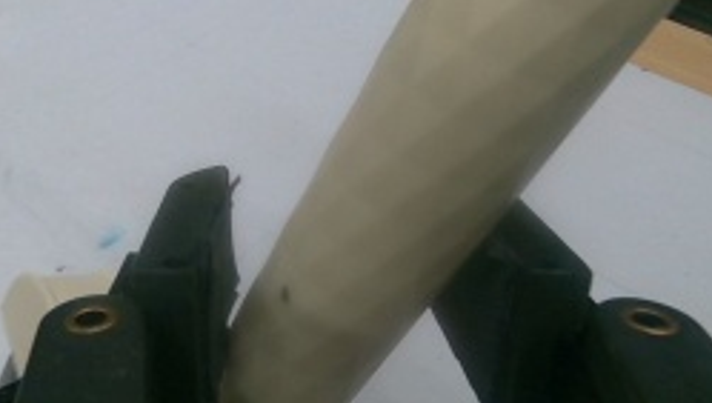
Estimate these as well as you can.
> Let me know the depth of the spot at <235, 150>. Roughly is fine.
About 29cm.
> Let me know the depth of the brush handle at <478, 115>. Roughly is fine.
About 7cm.
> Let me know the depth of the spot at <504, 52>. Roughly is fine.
About 7cm.
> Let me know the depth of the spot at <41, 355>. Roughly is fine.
About 6cm.
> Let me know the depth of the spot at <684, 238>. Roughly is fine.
About 28cm.
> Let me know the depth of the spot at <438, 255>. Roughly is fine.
About 8cm.
